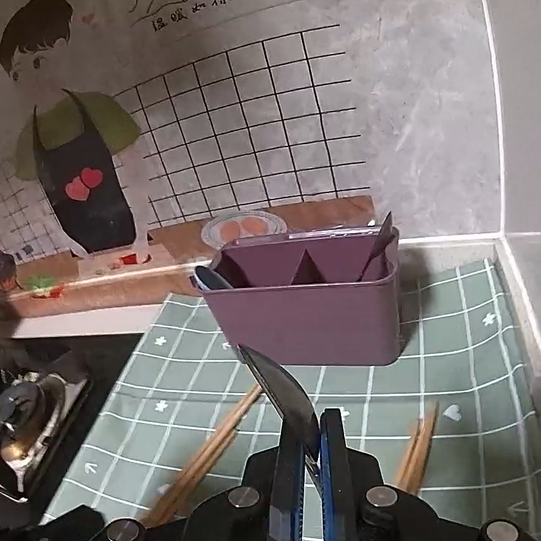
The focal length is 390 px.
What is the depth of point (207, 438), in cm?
35.6
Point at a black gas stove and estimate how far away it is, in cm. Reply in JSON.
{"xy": [15, 452], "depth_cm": 36.4}
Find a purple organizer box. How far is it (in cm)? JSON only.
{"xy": [341, 320], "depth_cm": 35.2}
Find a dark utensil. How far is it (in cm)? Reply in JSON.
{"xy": [383, 236], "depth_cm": 35.1}
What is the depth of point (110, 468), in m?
0.34
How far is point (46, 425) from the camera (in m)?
0.40
